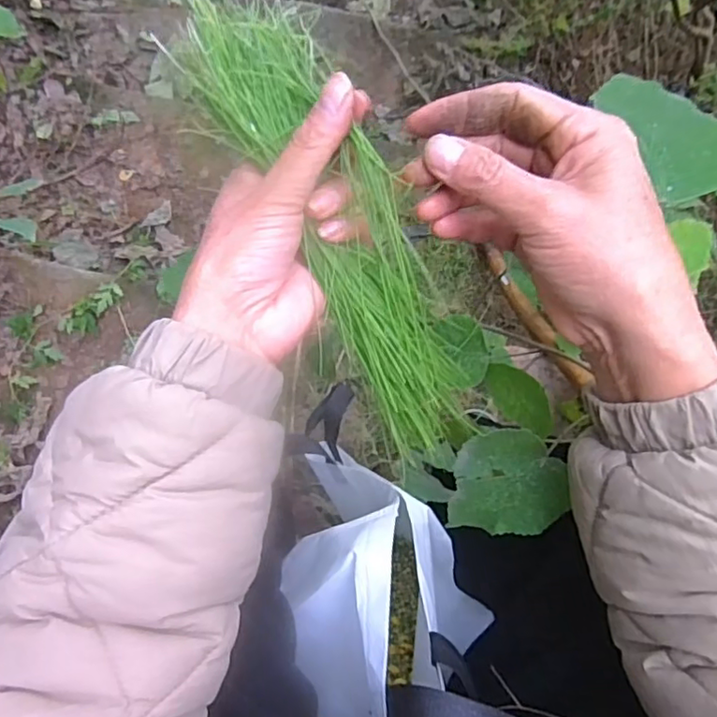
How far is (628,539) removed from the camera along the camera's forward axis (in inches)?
10.51

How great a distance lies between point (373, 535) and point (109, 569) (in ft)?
0.878

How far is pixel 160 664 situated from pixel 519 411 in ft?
0.885

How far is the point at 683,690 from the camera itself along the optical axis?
0.880 ft

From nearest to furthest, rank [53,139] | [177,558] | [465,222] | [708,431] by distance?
[177,558], [708,431], [465,222], [53,139]

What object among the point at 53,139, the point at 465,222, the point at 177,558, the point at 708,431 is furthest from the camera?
the point at 53,139

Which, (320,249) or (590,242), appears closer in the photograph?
(590,242)

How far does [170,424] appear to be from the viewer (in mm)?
222

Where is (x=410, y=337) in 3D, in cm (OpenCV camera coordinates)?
(2.3, -0.9, 28.2)

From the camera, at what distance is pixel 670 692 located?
10.77 inches

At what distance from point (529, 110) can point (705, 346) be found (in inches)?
4.53

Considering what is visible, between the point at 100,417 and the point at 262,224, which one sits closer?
the point at 100,417

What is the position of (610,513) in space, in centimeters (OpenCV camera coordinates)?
(11.1, 6.9, 27.1)

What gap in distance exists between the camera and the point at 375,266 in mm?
273

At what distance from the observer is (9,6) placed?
1.221 m

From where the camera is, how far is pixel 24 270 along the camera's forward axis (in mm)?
790

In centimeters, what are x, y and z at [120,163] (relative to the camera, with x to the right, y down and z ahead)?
(-40.7, -33.0, 101.1)

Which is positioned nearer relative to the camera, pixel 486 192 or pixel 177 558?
pixel 177 558

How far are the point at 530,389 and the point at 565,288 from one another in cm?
15.7

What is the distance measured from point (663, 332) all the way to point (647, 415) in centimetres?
3.7

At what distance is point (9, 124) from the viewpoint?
990 millimetres

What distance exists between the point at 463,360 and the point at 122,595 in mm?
258

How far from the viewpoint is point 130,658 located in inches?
8.68
